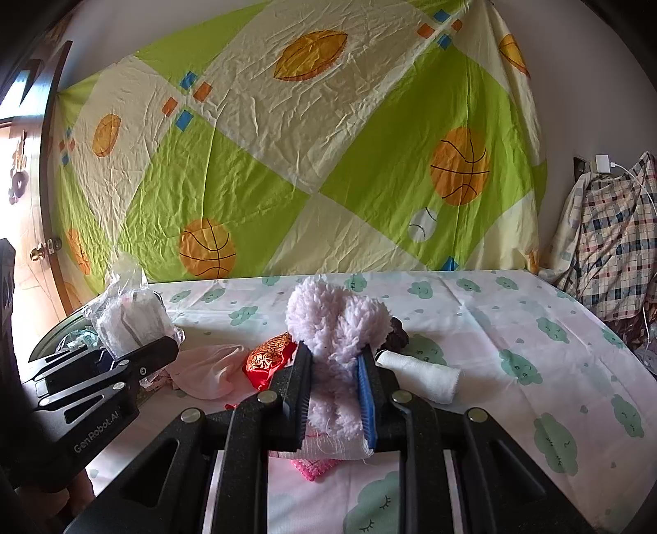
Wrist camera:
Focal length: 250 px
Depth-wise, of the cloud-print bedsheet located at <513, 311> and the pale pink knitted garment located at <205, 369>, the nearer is the pale pink knitted garment.
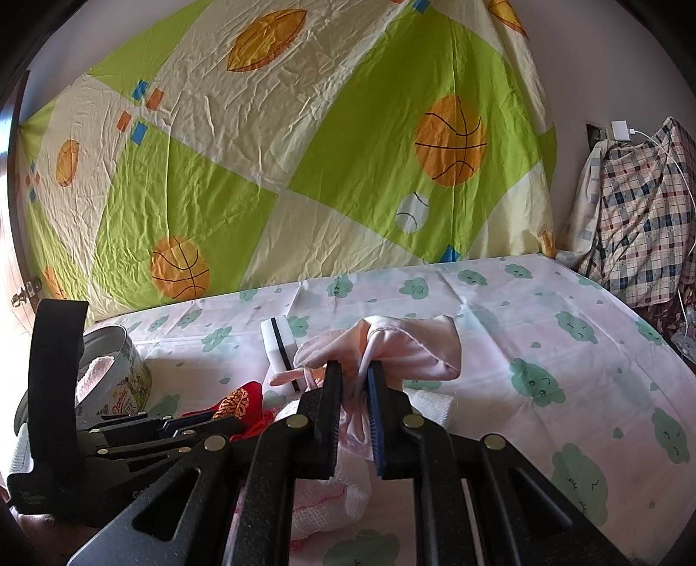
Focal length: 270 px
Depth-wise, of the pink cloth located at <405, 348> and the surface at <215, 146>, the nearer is the pink cloth located at <405, 348>.
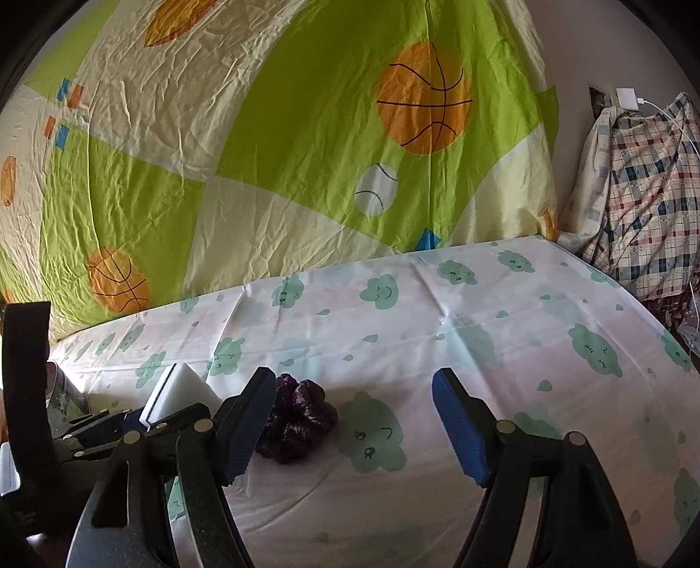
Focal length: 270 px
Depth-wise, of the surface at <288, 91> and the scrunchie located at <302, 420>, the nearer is the scrunchie located at <302, 420>.
